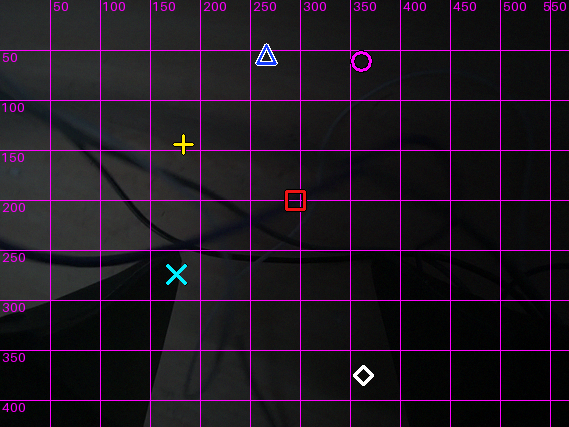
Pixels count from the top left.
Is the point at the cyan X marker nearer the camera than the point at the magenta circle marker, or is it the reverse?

That would be the point at the cyan X marker.

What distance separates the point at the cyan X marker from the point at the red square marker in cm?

About 6.5 cm.

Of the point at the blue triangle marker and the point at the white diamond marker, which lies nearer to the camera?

The point at the white diamond marker is closer to the camera.

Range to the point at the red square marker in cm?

Approximately 17.0 cm.

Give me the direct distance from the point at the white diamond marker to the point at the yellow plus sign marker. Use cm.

roughly 14.7 cm

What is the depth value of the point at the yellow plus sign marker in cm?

That's 19.2 cm.

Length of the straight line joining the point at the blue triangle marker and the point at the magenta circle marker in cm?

The distance is about 5.2 cm.

